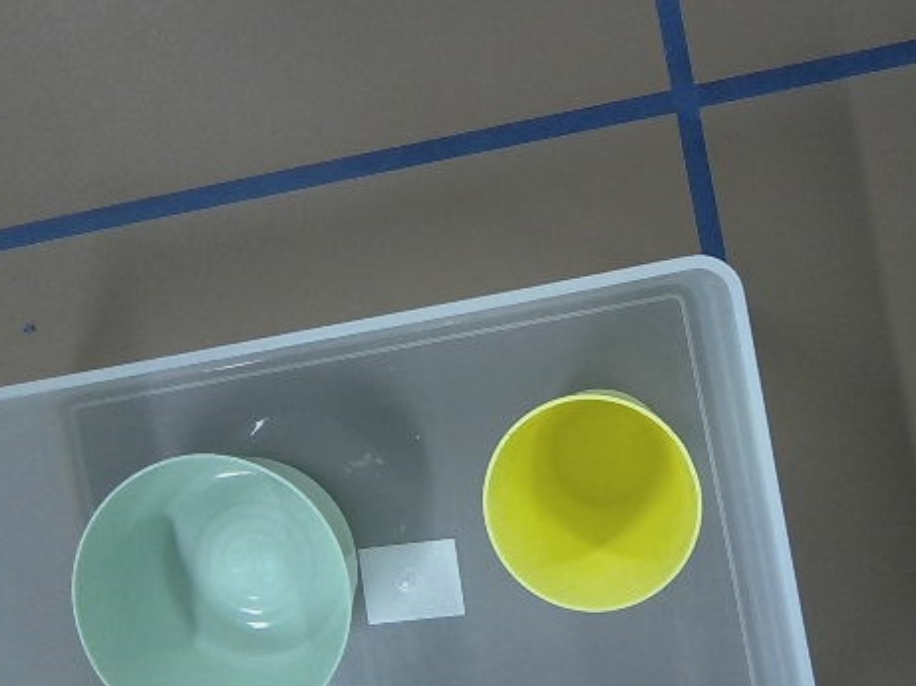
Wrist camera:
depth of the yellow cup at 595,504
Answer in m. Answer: 0.401m.
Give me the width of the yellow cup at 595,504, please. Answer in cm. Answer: 7.8cm.
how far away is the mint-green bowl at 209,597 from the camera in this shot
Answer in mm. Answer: 426mm.
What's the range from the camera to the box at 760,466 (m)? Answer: 0.314m.
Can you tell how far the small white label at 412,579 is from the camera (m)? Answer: 0.416m.
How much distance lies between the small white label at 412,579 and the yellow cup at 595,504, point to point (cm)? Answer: 9.1cm.
